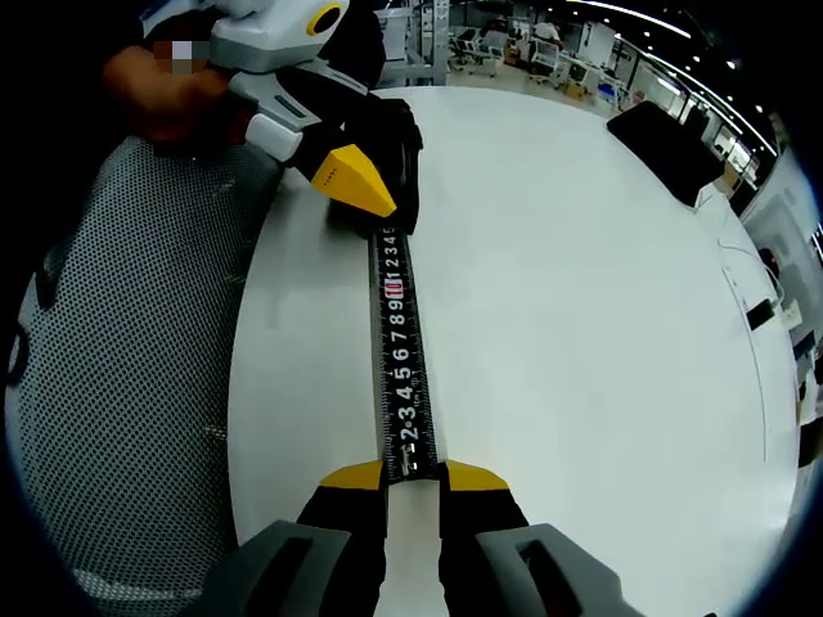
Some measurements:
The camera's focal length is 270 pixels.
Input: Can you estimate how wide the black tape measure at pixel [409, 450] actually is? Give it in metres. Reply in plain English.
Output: The black tape measure at pixel [409, 450] is approximately 0.022 metres in width.
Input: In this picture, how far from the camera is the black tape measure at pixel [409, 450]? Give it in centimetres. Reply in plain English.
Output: Looking through the camera, the black tape measure at pixel [409, 450] is about 10.8 centimetres away.
